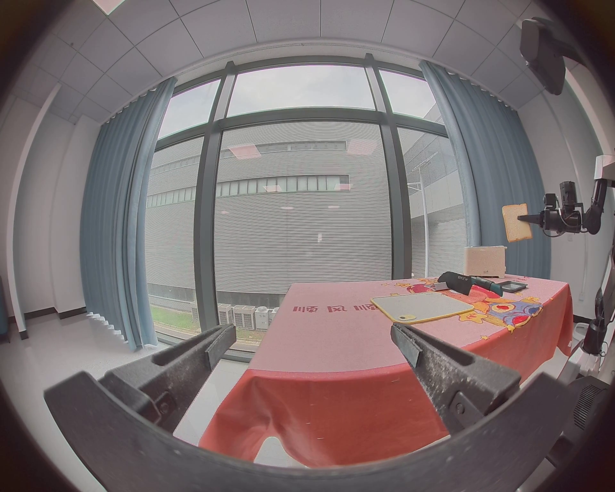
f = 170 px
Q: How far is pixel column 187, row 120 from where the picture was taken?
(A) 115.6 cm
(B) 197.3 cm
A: A
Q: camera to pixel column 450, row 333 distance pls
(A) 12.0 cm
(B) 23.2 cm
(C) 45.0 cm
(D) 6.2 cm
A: B
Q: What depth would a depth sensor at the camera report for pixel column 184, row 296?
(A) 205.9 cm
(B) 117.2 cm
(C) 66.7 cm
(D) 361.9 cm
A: B
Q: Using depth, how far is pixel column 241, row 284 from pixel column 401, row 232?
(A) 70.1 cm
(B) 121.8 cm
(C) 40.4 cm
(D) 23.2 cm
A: B
